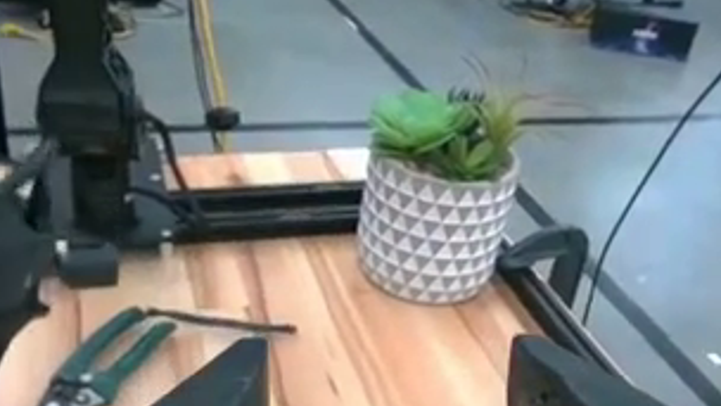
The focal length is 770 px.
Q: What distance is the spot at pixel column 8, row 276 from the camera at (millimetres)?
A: Roughly 299 mm
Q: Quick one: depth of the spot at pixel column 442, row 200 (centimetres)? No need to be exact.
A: Roughly 64 cm
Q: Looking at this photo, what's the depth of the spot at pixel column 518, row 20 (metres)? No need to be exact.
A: Roughly 4.74 m
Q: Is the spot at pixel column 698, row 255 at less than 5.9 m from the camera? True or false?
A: True
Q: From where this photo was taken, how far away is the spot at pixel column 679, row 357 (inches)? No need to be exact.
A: Roughly 82 in
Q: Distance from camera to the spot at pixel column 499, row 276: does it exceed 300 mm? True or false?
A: True
